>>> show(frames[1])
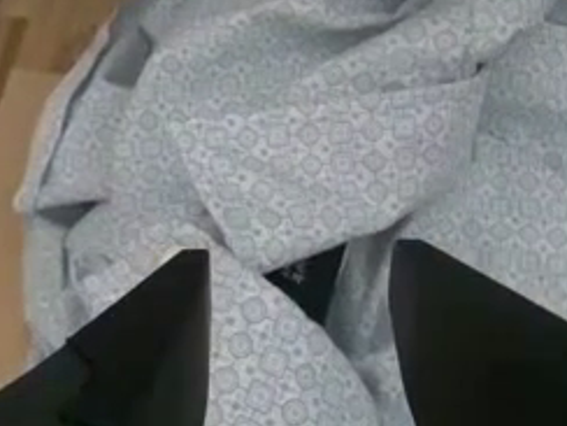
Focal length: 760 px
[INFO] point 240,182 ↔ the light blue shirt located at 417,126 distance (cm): 6.6
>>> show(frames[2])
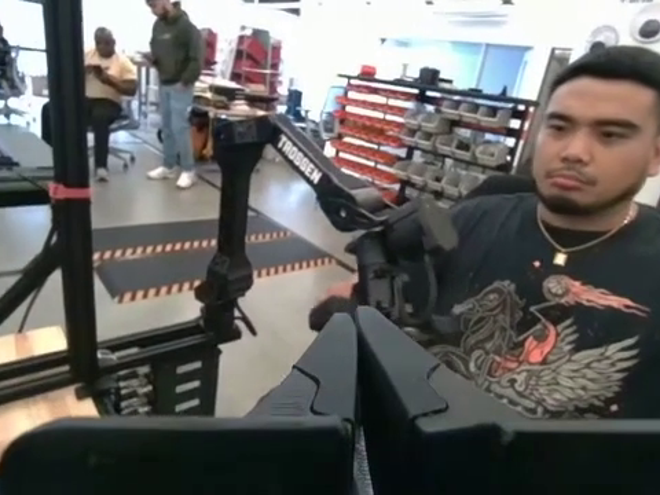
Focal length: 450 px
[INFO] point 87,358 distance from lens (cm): 66.4
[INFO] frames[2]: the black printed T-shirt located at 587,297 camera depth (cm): 57.9
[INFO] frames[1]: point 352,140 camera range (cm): 25.9
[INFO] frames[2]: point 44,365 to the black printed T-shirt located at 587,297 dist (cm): 79.6
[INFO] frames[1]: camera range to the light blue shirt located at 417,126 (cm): 26.1
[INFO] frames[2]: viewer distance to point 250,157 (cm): 69.9
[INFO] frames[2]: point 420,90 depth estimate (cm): 360.4
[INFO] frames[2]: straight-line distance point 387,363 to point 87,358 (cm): 71.6
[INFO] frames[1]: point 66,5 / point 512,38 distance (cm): 23.4
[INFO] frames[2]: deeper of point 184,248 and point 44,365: point 184,248
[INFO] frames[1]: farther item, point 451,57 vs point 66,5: point 66,5
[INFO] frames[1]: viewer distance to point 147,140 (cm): 28.6
